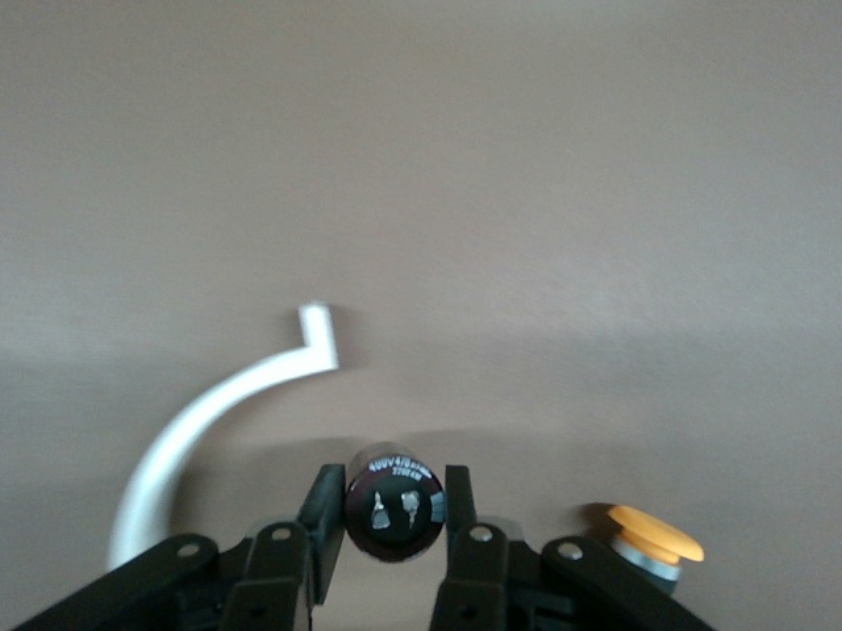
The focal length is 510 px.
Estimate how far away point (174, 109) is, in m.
0.215
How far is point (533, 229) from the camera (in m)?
0.237
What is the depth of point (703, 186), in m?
0.253
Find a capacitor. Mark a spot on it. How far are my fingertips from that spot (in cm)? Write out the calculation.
Where the fingertips would meet: pixel (393, 513), depth ≈ 16.4 cm
Capacitor: pixel (392, 502), depth ≈ 13.8 cm
Ahead = object depth - fingertip depth = 13.8 - 16.4 = -2.6 cm
Right of the fingertips ≈ 0.2 cm
Down from the fingertips ≈ -1.3 cm
Straight-line distance = √(ahead² + right² + down²) = √((-2.6)² + 0.2² + (-1.3)²) = 2.9 cm
